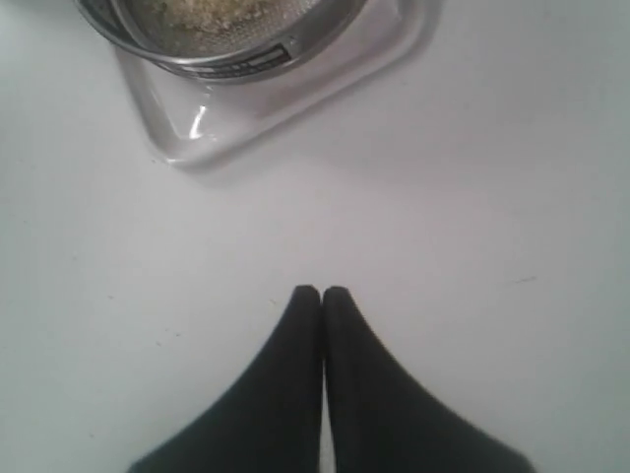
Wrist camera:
Depth to the spot at column 405, row 130, please. (in m) Leave out the unit.
0.302
Depth to the spot at column 560, row 142, please. (in m) Leave out the unit.
0.283
Depth to the spot at column 321, row 32, please. (in m) Leave out the unit.
0.283
Depth to the spot at column 443, row 40, please. (in m) Leave out the unit.
0.308
Depth to the spot at column 161, row 35, please. (in m) Leave out the unit.
0.330
